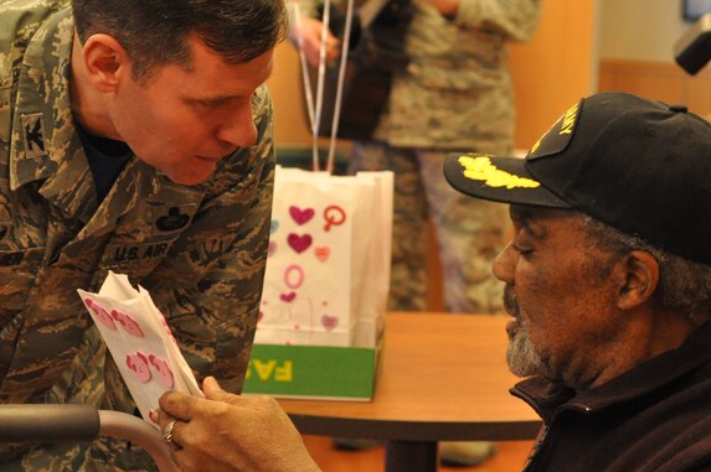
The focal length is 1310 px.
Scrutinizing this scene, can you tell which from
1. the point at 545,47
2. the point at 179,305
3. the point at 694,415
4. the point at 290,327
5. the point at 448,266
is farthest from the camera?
the point at 545,47

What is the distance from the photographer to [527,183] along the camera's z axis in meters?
1.49

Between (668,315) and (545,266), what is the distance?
0.48ft

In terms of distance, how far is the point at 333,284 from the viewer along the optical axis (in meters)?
2.27

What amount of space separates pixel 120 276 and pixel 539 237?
47 centimetres

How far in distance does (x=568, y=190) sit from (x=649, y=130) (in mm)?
108

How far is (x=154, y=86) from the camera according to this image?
1.51 meters

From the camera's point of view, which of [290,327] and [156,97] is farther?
[290,327]

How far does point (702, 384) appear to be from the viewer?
1.40 m

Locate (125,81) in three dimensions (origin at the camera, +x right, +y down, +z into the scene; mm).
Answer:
(-267, -180, 1526)

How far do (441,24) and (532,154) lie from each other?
2836 mm

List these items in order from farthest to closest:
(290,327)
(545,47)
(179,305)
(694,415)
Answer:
(545,47) > (290,327) > (179,305) > (694,415)

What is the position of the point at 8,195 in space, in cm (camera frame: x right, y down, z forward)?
(-43, -5, 161)

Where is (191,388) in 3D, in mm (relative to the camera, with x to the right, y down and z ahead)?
(-186, 173, 1489)

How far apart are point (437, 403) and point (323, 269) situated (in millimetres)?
303

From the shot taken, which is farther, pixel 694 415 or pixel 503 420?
pixel 503 420

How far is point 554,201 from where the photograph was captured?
146cm

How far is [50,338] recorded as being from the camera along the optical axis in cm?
177

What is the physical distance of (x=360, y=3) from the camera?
169 inches

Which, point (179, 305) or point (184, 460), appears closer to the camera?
point (184, 460)

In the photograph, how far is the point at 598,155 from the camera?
4.71 ft

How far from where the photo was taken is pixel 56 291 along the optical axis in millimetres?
1749

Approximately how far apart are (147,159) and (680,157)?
0.62 metres
